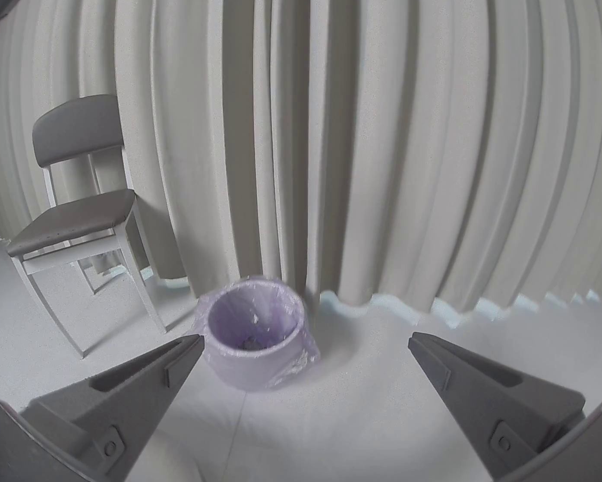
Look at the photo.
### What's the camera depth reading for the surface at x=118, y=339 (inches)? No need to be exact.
24 in.

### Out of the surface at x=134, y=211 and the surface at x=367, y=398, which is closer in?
The surface at x=367, y=398.

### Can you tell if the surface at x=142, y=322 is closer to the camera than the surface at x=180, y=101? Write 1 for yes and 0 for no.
0

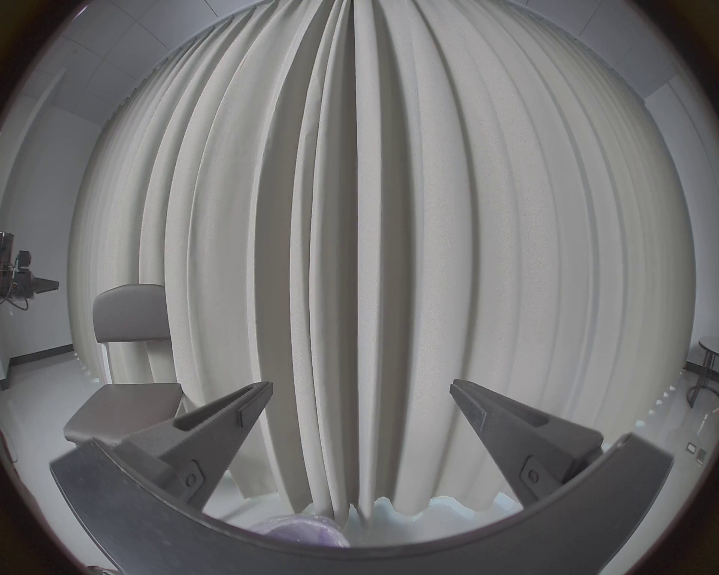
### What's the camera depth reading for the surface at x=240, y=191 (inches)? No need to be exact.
17 in.

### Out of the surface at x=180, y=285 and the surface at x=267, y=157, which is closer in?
The surface at x=267, y=157.

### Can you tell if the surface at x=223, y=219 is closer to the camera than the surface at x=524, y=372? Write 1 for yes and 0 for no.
0

